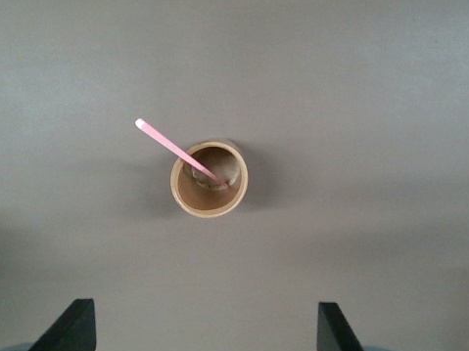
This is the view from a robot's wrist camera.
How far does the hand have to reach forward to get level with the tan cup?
I'd say 30.1 cm.
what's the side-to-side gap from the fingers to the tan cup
For the tan cup: 2.2 cm to the left.
